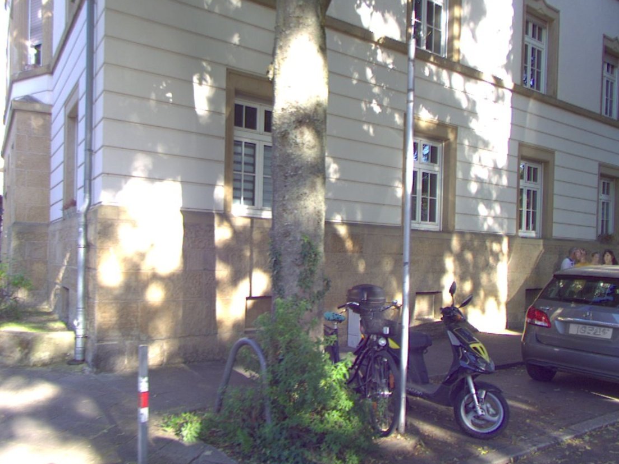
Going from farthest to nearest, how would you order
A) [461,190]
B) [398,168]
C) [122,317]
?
[461,190] → [398,168] → [122,317]

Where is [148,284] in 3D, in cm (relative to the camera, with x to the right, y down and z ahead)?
(-205, 64, 686)

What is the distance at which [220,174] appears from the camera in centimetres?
770

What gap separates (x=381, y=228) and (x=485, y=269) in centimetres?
318

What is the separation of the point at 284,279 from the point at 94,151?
12.0 feet

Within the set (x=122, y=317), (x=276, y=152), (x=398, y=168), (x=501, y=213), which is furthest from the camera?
(x=501, y=213)

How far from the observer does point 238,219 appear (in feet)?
25.6

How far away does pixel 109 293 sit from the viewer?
256 inches

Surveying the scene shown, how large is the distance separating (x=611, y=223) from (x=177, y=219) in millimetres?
13533

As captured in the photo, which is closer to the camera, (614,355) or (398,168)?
(614,355)

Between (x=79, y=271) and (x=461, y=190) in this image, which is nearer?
(x=79, y=271)

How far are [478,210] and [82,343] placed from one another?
26.9ft

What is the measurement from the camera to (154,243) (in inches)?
273

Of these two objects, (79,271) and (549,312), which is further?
(549,312)

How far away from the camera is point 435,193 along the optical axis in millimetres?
11576

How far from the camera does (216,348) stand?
7447 millimetres

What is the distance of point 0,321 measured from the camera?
7746mm

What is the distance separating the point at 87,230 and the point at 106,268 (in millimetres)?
697

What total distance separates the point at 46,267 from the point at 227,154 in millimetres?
5431

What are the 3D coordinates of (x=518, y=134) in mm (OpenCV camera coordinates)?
(4384, -1978, 12707)

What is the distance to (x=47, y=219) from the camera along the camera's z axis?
427 inches

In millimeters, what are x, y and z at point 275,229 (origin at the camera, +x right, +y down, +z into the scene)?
(-308, -17, 4880)

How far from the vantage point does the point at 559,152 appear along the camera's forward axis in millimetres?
13907
